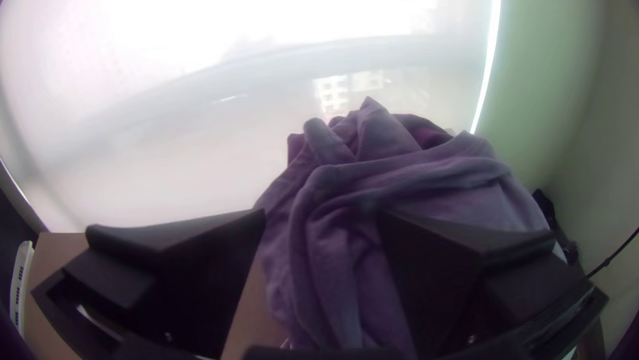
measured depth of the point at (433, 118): 47 centimetres
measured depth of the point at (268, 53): 34 centimetres
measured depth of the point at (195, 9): 26 centimetres
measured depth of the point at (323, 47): 34 centimetres
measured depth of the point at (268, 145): 47 centimetres
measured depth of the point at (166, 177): 49 centimetres
